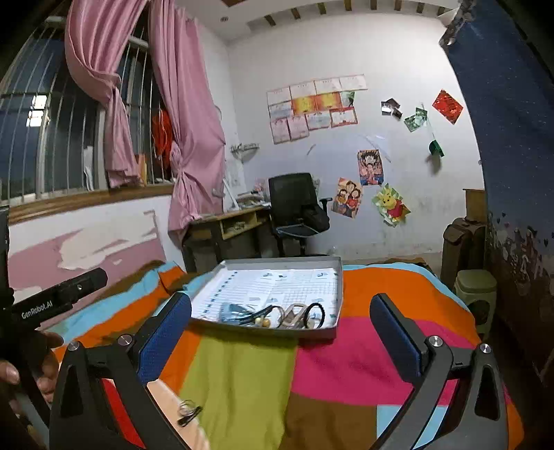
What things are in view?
Tray with small items, striped cover, curtains, chair, desk, wall pictures
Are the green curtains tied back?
The curtains are pink, not green, and they are gathered back.
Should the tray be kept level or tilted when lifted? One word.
Level
the depth at the point at pixel column 294, row 313? Answer in centimeters. A rough figure will do. Return JSON.
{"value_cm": 37}
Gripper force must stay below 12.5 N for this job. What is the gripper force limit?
The gripper force must stay below 12.5 N.
